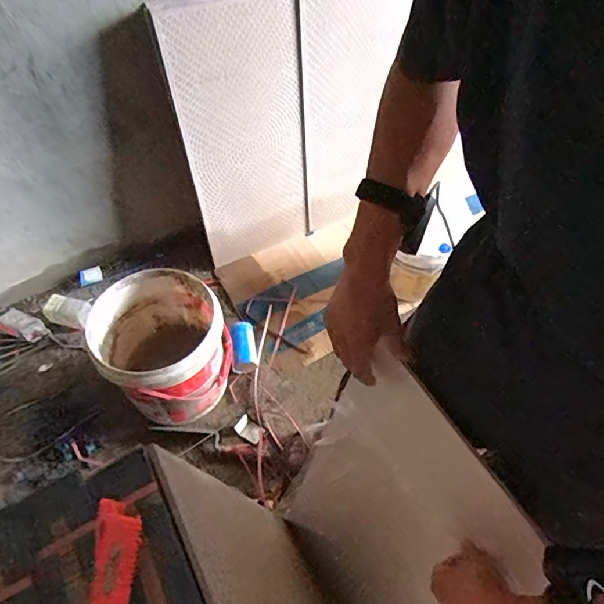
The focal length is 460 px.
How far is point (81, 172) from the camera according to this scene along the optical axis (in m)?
1.25

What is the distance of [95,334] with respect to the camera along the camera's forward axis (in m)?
1.13

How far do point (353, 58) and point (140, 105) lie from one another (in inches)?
25.41

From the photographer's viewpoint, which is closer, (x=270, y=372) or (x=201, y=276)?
(x=270, y=372)

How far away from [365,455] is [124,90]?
105.1 centimetres

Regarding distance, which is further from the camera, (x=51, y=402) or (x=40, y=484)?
(x=51, y=402)

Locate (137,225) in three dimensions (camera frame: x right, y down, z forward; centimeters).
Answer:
(-54.9, -25.5, 152.5)

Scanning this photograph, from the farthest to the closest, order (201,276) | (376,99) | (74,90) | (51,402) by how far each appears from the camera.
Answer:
1. (201,276)
2. (376,99)
3. (51,402)
4. (74,90)

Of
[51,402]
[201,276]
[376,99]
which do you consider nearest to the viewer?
[51,402]

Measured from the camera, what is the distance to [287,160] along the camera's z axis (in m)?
1.47

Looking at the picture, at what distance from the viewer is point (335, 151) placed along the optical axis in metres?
1.55

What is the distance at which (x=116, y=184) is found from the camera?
4.465ft

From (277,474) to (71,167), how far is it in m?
0.99

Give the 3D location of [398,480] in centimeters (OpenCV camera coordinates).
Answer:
(13.4, 24.5, 63.0)

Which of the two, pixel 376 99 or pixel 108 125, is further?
pixel 376 99

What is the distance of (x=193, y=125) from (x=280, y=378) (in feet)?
2.53

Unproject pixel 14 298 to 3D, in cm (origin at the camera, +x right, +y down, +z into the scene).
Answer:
(-89.6, -1.2, 143.4)

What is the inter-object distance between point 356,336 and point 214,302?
0.72m

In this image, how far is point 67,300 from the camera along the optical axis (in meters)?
1.39

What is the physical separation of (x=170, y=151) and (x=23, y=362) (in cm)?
75.9

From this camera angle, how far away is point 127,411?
1.31 meters

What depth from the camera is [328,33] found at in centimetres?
127.4

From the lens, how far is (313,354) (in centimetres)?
147.2
